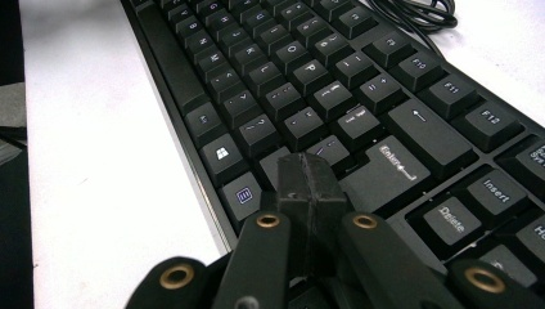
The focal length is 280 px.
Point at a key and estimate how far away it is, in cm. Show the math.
Pixel: (302, 77)
Edges: (297, 86), (325, 68)
Apparent span = √((325 − 297)² + (86 − 68)²) = 33 px
True span ≈ 1.7 cm
Depth = focal length × true span / apparent span = 280 × 1.7 / 33 = 14.4 cm
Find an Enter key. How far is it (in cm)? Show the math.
Pixel: (392, 168)
Edges: (367, 163), (405, 202)
Apparent span = √((405 − 367)² + (202 − 163)²) = 54 px
True span ≈ 2.0 cm
Depth = focal length × true span / apparent span = 280 × 2.0 / 54 = 10.4 cm
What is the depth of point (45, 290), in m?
0.130
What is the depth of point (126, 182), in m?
0.152
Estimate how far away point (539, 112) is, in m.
0.129
